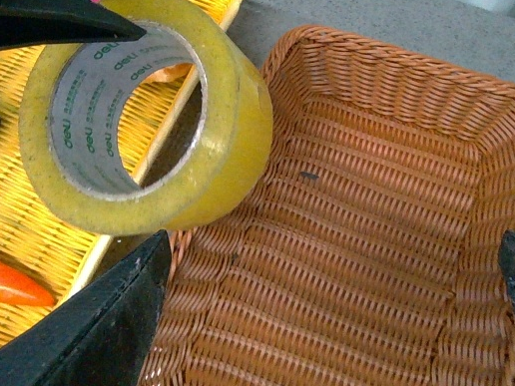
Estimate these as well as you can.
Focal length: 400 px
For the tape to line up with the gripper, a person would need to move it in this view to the right.
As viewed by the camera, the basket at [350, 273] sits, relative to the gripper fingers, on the right.
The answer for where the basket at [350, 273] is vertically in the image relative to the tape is down.
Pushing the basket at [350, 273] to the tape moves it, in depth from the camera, closer
